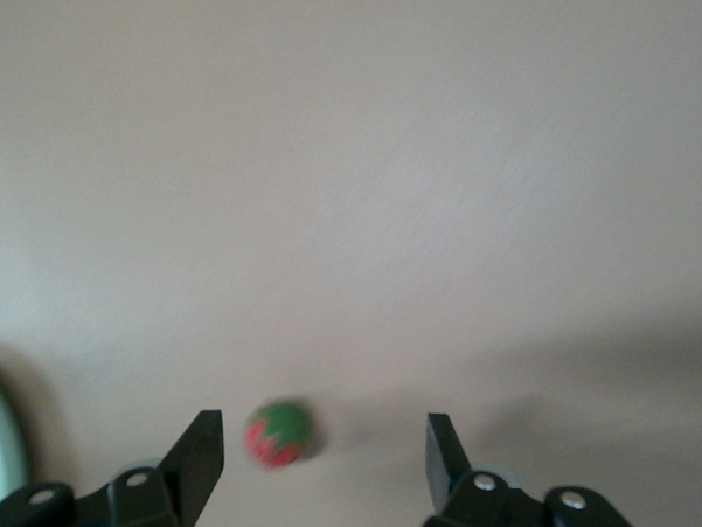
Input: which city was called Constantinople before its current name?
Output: Istanbul was formerly called Constantinople.
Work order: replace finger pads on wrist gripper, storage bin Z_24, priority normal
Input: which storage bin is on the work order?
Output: The storage bin is Z_24.
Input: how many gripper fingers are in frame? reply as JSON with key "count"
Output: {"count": 2}
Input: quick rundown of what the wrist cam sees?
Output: Two black gripper fingers with visible screws come in from the bottom of the frame, over a plain pale surface. A small red and green object that looks like a strawberry sits between them, a bit blurred. Part of a pale teal object with a curved edge shows at the left.
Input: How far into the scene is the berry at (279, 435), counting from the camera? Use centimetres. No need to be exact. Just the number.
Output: 22
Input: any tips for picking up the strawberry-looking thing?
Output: Center the fingers around it and close slowly with light force, since it may be soft and could roll.
